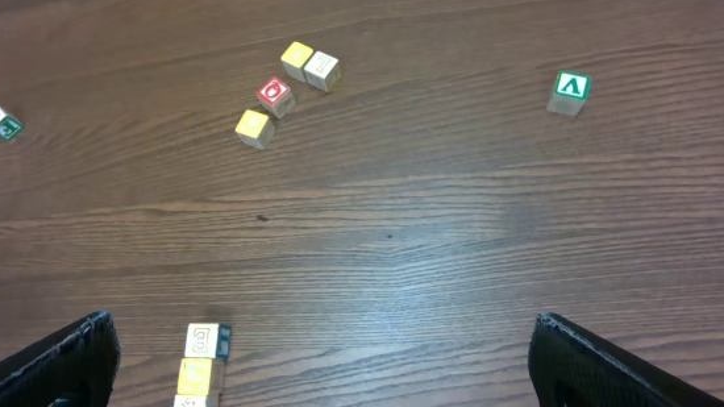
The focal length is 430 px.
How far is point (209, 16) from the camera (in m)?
0.60
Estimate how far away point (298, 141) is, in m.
0.49
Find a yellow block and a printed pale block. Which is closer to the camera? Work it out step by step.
Yellow block: at (200, 370), depth ≈ 38.0 cm
Printed pale block: at (323, 70), depth ≈ 48.4 cm
Compare the depths: 38.0 < 48.4
Closer to the camera: yellow block
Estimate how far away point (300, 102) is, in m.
0.51
